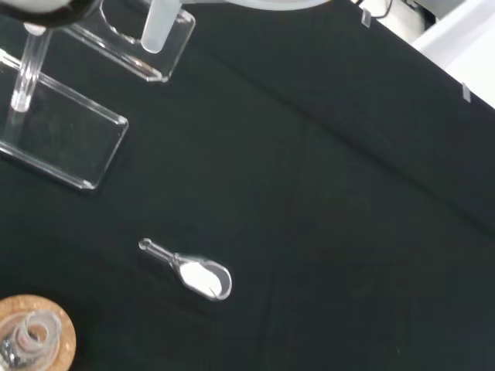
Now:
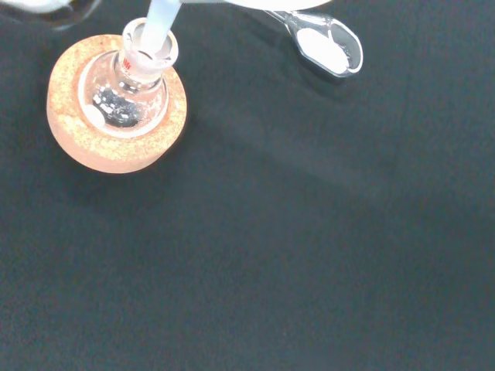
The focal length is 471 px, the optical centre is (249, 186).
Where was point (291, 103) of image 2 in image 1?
[170, 325]
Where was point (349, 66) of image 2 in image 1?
[221, 291]
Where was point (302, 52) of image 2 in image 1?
[184, 283]
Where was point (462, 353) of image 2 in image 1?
out of view
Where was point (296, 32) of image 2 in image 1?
[179, 268]
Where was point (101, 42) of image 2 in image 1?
[13, 304]
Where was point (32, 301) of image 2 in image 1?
out of view
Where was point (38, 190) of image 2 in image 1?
out of view
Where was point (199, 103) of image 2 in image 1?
[91, 334]
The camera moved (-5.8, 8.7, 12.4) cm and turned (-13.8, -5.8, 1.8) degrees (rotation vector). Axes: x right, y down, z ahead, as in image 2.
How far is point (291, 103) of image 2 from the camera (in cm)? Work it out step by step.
Match in image 1: (170, 325)
Lens distortion: small
Without the rotation = (170, 325) rotated by (13.8, 5.8, -1.8) degrees = (223, 208)
Parallax in y = 208 − 103 = 105 px
Pixels from centre = 208 − 186 = 22 px
Depth = (focal length × move down − pixels from centre × move ahead) / parallax = (471 × 8.7 − 22 × 12.4) / 105 = (4097.7 − 272.8) / 105 = 3824.9 / 105 = 36.4 cm
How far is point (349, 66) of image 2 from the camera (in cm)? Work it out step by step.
Match in image 1: (221, 291)
Lens distortion: small
Without the rotation = (221, 291) rotated by (13.8, 5.8, -1.8) degrees = (271, 176)
Parallax in y = 176 − 66 = 110 px
Pixels from centre = 176 − 186 = -10 px
Depth = (focal length × move down − pixels from centre × move ahead) / parallax = (471 × 8.7 − (-10) × 12.4) / 110 = (4097.7 − (-124)) / 110 = 4221.7 / 110 = 38.4 cm
